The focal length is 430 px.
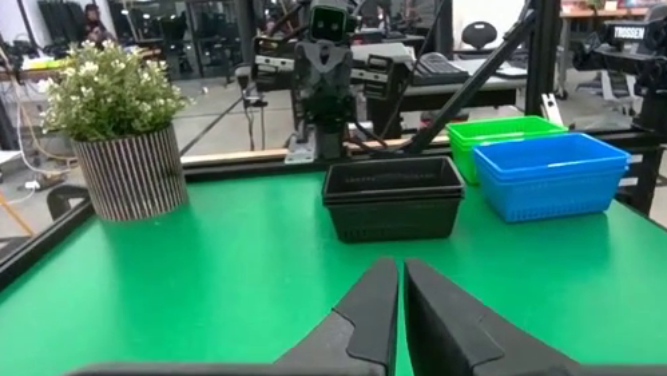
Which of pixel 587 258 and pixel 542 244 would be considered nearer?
pixel 587 258

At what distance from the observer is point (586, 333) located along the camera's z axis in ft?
1.032

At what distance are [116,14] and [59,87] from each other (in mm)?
3920

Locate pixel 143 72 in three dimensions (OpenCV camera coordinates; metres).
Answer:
(-0.245, -0.149, 0.582)

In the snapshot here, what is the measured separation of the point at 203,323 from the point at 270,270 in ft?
0.305

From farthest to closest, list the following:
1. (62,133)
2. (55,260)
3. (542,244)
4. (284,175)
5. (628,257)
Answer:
1. (284,175)
2. (62,133)
3. (55,260)
4. (542,244)
5. (628,257)

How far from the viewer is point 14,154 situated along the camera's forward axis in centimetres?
337.3

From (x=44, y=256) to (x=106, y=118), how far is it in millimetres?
185

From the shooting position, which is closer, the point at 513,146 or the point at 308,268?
the point at 308,268

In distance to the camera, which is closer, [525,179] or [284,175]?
[525,179]

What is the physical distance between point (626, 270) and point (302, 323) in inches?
11.88

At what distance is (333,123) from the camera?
0.748 m

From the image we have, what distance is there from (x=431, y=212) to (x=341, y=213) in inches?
3.85

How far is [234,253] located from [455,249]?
247 millimetres

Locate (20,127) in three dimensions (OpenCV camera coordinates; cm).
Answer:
(-237.1, -45.2, 342.8)

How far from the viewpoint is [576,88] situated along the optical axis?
11.728 ft

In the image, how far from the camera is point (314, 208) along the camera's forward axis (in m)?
0.599

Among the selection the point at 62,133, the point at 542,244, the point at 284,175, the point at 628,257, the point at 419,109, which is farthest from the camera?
the point at 419,109

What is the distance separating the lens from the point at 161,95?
598 millimetres

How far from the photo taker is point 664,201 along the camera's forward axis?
6.624ft

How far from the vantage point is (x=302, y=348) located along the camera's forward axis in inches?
2.50

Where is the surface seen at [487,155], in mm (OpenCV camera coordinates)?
(206, -43, 570)

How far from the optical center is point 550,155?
1.870 feet
